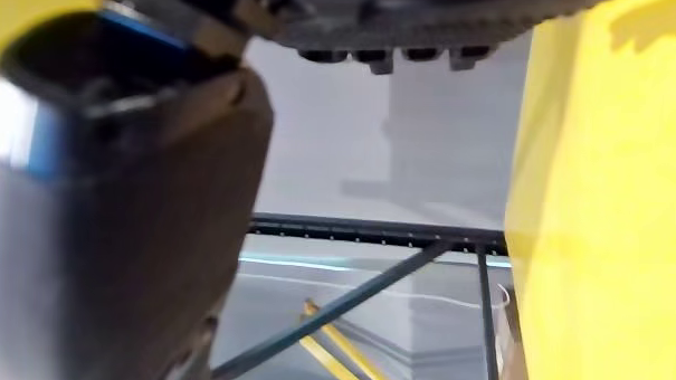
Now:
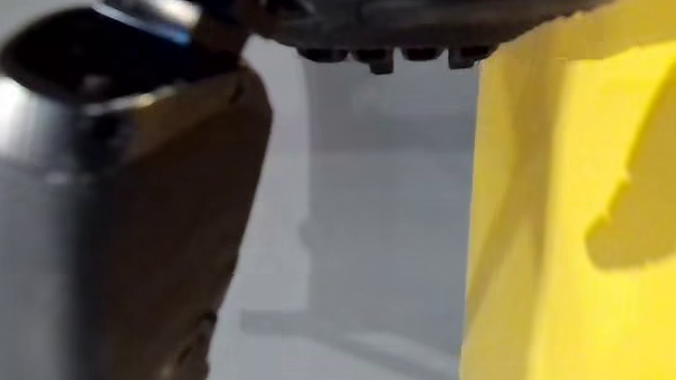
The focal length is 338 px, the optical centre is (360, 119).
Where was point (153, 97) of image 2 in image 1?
on the gripper
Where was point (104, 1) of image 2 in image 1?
on the gripper
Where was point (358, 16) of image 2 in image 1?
on the gripper
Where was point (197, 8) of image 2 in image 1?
moved
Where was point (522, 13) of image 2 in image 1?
on the gripper
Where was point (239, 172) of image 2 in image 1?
on the gripper
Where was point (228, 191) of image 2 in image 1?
on the gripper
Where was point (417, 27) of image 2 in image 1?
on the gripper
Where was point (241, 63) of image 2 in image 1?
on the gripper
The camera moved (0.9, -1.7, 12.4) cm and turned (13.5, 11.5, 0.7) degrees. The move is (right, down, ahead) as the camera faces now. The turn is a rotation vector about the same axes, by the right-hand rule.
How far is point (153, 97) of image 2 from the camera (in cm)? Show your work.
Same point in image 1: it moves with the camera, so can't triangulate
Depth: about 4.3 cm
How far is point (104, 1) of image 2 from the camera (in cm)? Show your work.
Same point in image 1: it moves with the camera, so can't triangulate
Depth: about 5.5 cm
